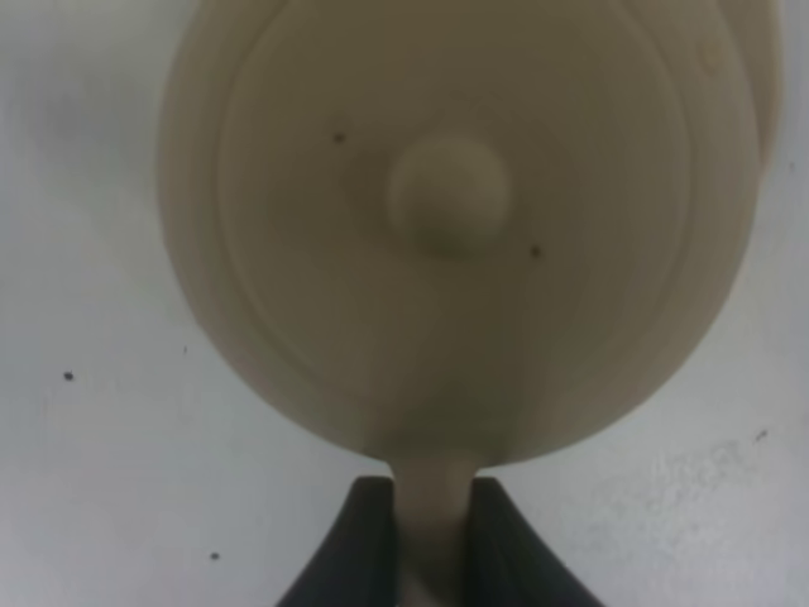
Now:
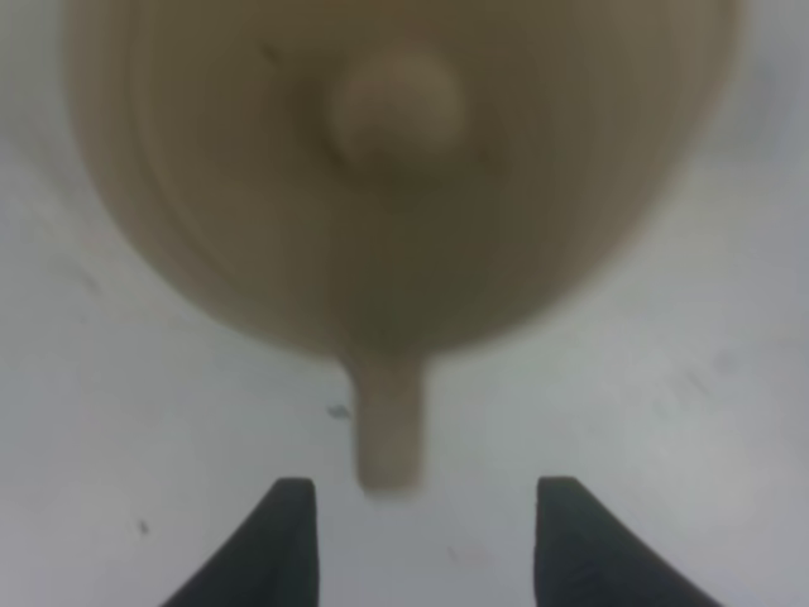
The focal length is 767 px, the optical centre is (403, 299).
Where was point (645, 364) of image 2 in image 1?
[677, 417]
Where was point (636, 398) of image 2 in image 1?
[668, 449]
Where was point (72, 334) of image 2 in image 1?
[167, 358]
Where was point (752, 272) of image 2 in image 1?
[776, 338]
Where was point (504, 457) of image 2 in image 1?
[543, 497]
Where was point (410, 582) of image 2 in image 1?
out of view
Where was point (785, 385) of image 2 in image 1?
[805, 444]
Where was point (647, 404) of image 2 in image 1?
[678, 454]
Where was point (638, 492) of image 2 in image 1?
[667, 539]
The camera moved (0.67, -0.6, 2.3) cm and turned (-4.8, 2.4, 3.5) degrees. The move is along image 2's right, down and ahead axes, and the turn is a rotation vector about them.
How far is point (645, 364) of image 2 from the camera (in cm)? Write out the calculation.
Match in image 1: (677, 417)
Lens distortion: small
With the camera's turn undone = (677, 417) rotated by (4.8, -2.4, -3.5) degrees = (644, 335)
Shift in y = 335 − 364 = -29 px
Pixels from centre = 335 − 299 = 36 px
Depth = (focal length × move down − pixels from centre × move ahead) ÷ shift = (767 × (-0.6) − 36 × 2.3) ÷ (-29) = (-460.2 − 82.8) ÷ (-29) = -543 ÷ (-29) = 18.7 cm
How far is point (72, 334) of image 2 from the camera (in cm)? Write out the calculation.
Match in image 1: (167, 358)
Lens distortion: small
With the camera's turn undone = (167, 358) rotated by (4.8, -2.4, -3.5) degrees = (134, 309)
Shift in x = 134 − 72 = 62 px
Pixels from centre = 134 − 403 = -269 px
Depth = (focal length × move right − pixels from centre × move ahead) ÷ shift = (767 × 0.67 − (-269) × 2.3) ÷ 62 = (513.89 − (-618.7)) ÷ 62 = 1132.59 ÷ 62 = 18.3 cm
